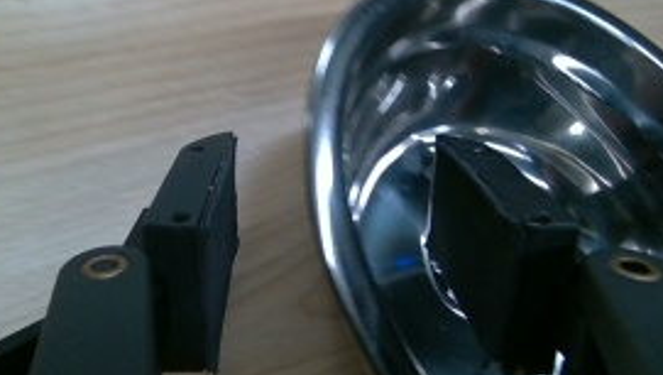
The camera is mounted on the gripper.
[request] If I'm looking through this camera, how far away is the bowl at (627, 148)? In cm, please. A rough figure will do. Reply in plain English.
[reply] Seen from the camera, the bowl at (627, 148) lies at a depth of 17 cm.
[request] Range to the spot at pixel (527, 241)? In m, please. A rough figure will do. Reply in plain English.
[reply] Seen from the camera, the spot at pixel (527, 241) lies at a depth of 0.07 m.
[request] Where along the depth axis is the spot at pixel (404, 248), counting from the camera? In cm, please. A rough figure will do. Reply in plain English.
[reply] The distance between the lens and the spot at pixel (404, 248) is 14 cm.
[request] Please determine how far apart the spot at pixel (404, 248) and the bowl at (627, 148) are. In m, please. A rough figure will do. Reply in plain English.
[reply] The spot at pixel (404, 248) and the bowl at (627, 148) are 0.08 m apart.
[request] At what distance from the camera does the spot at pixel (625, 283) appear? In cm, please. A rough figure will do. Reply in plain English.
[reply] The z-distance from the camera to the spot at pixel (625, 283) is 7 cm.
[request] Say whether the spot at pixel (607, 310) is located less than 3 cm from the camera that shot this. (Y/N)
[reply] N
